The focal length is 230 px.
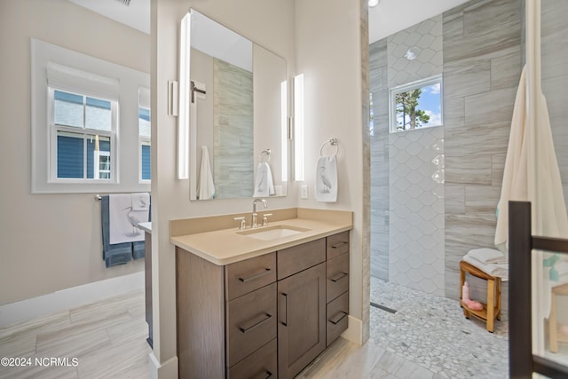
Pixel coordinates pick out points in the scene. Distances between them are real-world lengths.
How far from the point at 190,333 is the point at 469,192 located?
8.69 feet

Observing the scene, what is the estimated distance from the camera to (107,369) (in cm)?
150

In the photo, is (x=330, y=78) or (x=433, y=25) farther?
(x=433, y=25)

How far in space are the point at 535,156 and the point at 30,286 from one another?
11.7 feet

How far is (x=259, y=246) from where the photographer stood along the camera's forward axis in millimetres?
1171

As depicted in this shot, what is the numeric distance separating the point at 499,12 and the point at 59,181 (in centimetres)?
443

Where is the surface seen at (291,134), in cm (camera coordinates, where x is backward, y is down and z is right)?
(-215, -52, 7)

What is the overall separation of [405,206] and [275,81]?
198 centimetres

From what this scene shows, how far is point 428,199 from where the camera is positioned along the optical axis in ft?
8.16

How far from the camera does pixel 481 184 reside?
7.14ft

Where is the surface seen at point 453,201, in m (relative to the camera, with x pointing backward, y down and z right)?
(-2.34, 0.12, 1.73)

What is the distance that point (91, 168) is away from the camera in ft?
8.09

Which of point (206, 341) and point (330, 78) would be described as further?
point (330, 78)

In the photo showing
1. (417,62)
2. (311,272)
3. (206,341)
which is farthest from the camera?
(417,62)

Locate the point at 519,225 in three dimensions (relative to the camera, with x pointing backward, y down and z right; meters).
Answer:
(-0.56, 0.09, 0.58)

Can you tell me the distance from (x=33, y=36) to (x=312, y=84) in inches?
102

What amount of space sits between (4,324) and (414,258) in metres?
3.90

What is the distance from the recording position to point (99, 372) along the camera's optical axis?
147cm

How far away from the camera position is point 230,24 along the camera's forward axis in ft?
5.51

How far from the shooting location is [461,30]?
7.41 ft

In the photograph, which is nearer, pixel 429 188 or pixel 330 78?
pixel 330 78

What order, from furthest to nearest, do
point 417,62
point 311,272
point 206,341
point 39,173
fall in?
point 417,62 → point 39,173 → point 311,272 → point 206,341

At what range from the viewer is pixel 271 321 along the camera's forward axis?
117 centimetres
